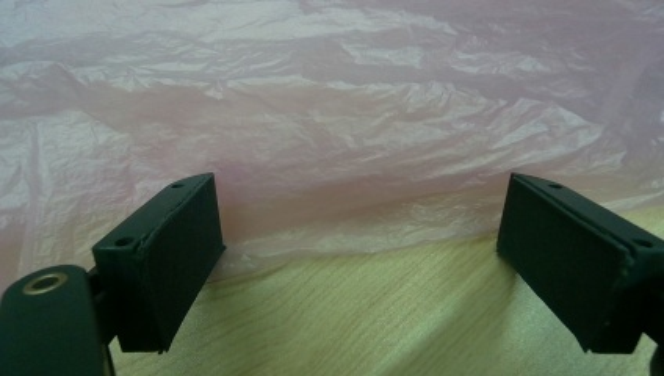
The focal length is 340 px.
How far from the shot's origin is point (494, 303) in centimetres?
10.4

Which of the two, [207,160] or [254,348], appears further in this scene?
[207,160]

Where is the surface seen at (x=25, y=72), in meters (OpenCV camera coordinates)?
(-0.125, -0.047, 0.138)

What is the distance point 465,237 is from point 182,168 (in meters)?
0.103

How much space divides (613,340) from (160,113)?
0.490 ft

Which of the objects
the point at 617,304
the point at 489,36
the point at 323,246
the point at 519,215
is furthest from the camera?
the point at 489,36

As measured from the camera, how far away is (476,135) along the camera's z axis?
125mm

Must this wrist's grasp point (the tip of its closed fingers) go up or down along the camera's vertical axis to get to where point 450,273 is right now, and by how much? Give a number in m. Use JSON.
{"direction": "down", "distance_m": 0.020}

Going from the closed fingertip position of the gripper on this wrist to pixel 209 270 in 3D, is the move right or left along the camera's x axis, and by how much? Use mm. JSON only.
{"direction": "left", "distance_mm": 43}

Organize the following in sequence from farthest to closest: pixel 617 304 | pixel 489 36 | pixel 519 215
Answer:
pixel 489 36, pixel 519 215, pixel 617 304

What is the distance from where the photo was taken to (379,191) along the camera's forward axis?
4.72 inches

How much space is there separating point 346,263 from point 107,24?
148 mm

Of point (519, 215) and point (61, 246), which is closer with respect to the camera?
point (519, 215)

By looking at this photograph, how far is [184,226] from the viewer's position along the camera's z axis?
0.078 meters

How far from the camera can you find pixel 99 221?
4.58 inches

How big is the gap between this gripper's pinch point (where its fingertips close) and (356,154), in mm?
21

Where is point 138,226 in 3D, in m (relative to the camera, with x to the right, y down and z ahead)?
(-0.039, 0.008, 0.068)

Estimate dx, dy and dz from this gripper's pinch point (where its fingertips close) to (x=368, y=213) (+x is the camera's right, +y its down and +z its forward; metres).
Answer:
(0.003, 0.001, 0.004)

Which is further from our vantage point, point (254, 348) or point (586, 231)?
point (254, 348)

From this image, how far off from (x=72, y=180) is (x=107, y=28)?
0.074 metres

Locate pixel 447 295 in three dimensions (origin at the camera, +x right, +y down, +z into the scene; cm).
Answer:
(3.5, 3.3, 10.5)

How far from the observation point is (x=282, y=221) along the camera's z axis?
11.6 centimetres

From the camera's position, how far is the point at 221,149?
0.126m

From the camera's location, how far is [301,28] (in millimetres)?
146

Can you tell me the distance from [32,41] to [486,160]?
7.63 inches

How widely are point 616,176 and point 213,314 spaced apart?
147 millimetres

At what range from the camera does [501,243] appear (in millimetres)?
102
